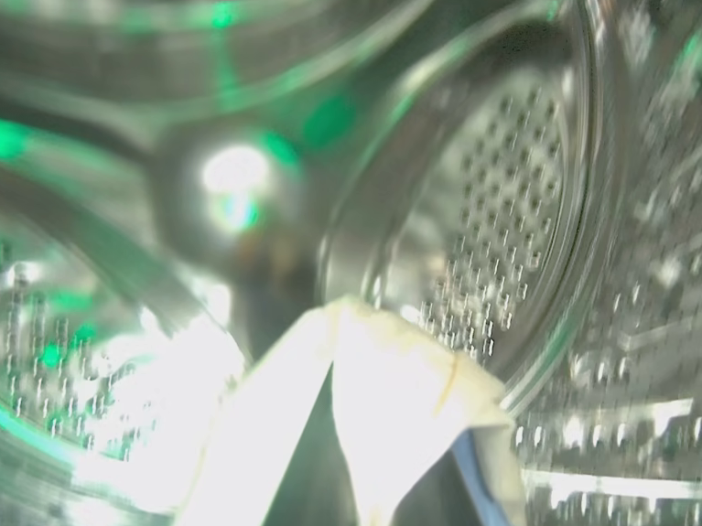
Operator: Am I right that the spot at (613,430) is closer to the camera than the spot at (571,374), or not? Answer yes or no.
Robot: yes
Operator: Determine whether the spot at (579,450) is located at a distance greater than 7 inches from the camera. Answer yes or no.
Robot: yes
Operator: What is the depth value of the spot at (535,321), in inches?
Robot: 12.8
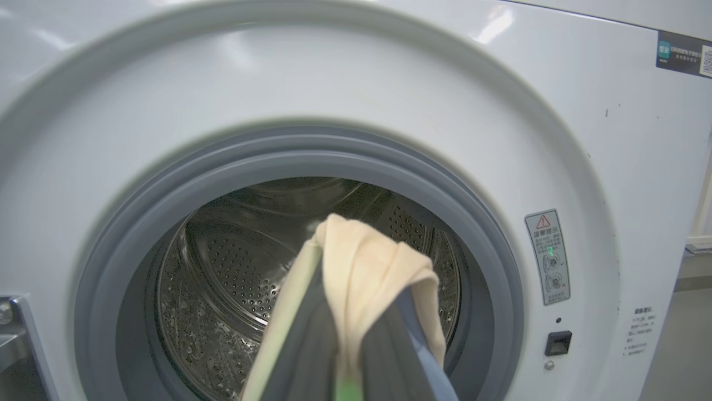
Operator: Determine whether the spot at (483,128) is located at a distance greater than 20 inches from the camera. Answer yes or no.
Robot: no
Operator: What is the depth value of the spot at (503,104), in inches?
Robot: 6.7
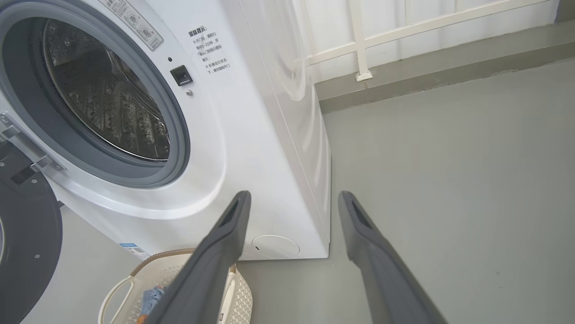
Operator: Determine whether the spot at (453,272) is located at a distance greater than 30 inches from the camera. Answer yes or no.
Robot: no
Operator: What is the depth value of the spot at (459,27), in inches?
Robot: 34.1
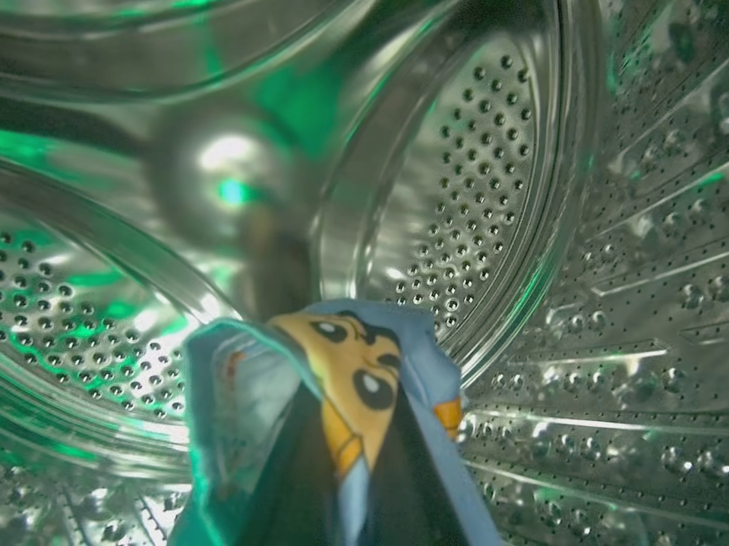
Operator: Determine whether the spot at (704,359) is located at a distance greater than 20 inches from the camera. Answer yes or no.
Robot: no
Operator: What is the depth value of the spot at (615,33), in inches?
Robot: 9.1
